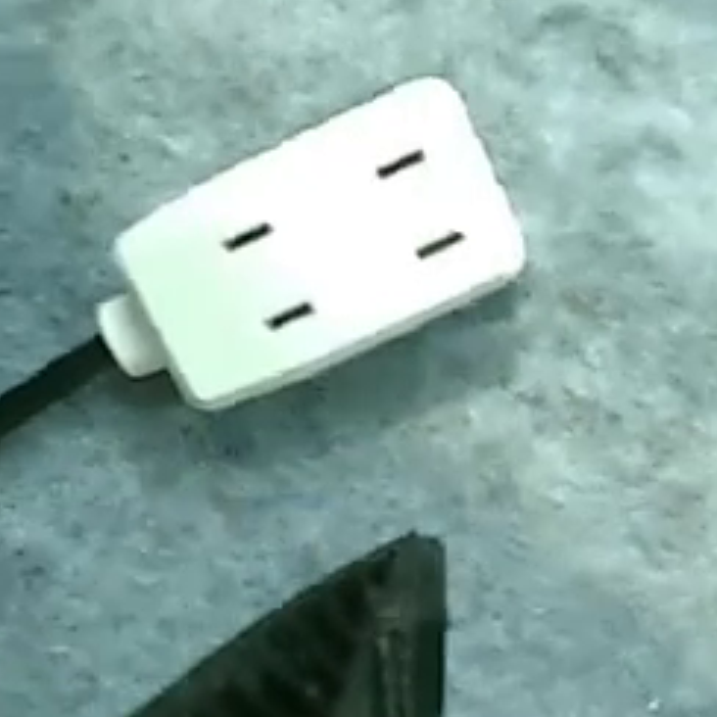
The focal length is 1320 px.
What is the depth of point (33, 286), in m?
0.187
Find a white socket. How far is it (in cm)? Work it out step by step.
Pixel: (330, 248)
Edge pixels: (108, 349), (491, 167)
Size in pixels = sqrt((491 - 108)^2 + (349 - 167)^2) = 424 px
True size: about 5.9 cm
Distance from the camera = focal length * true size / size in pixels = 1320 * 5.9 / 424 = 18.4 cm
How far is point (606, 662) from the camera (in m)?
0.193
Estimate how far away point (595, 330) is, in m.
0.193
